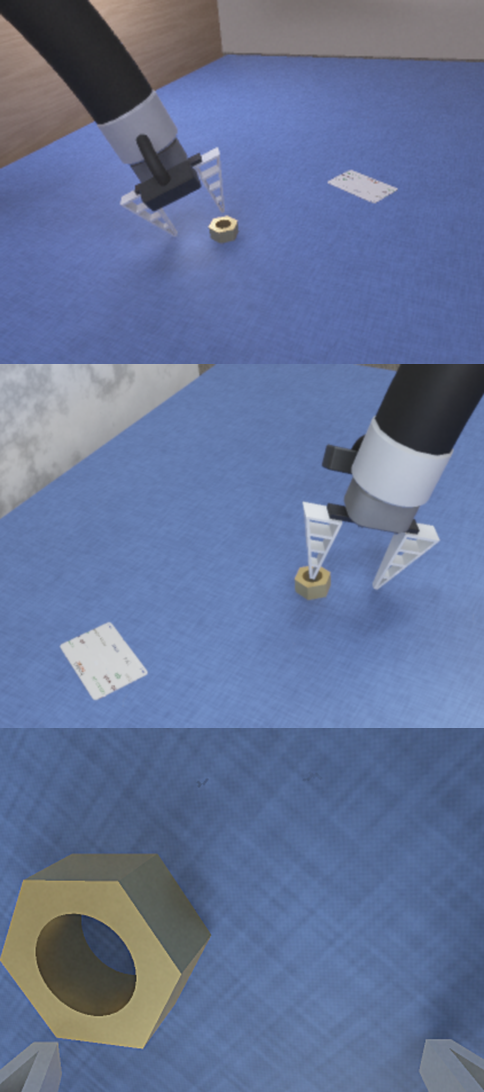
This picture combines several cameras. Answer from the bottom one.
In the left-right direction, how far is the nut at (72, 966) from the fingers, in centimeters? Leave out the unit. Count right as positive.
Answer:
-3.2
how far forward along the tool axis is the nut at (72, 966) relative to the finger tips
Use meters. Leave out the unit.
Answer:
0.021
